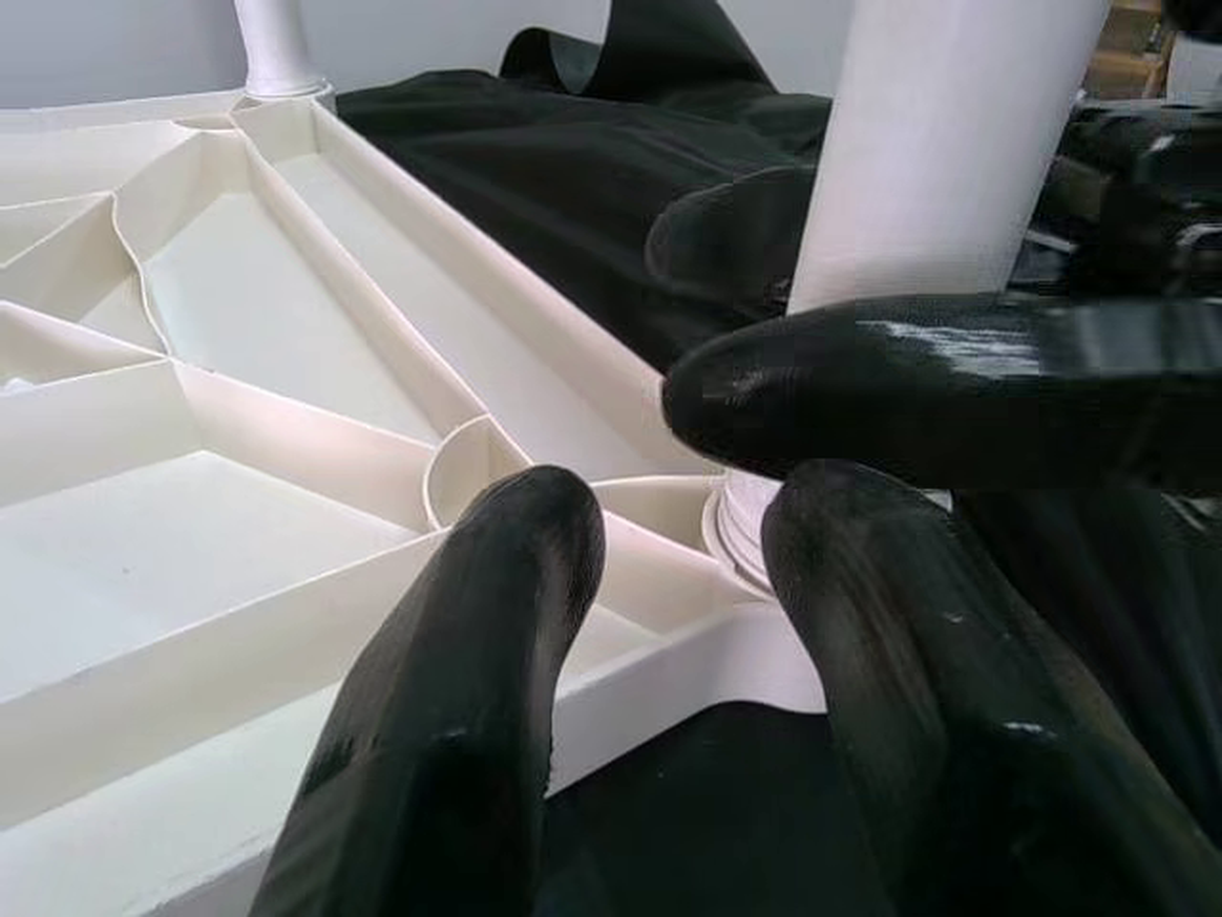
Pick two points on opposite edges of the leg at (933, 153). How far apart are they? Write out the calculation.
Physical size: about 2.7 cm
Endpoints: (830, 130), (1044, 179)
Apparent size = sqrt((1044 - 830)^2 + (179 - 130)^2) = 220 px
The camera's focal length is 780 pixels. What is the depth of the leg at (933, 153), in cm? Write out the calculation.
Depth = focal length * physical size / apparent size = 780 * 2.7 / 220 = 9.6 cm
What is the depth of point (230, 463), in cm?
18.1
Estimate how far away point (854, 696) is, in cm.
7.1
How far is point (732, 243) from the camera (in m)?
0.159
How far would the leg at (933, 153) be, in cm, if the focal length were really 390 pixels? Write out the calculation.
Depth = focal length * physical size / apparent size = 390 * 2.7 / 220 = 4.8 cm
